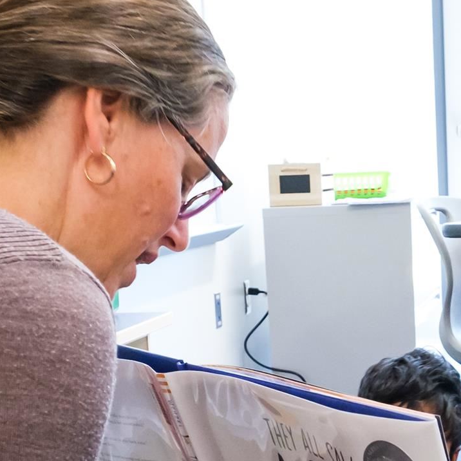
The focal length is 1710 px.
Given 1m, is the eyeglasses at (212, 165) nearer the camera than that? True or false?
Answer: false
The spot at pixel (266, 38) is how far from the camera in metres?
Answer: 4.3m
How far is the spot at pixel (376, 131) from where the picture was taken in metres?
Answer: 4.8m
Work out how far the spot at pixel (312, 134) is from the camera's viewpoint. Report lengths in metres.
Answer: 4.7m
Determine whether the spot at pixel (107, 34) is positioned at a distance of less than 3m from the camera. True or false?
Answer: true
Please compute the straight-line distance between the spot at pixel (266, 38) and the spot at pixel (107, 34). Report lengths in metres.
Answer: 3.1m
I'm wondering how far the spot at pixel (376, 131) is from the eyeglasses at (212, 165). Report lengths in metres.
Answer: 3.5m
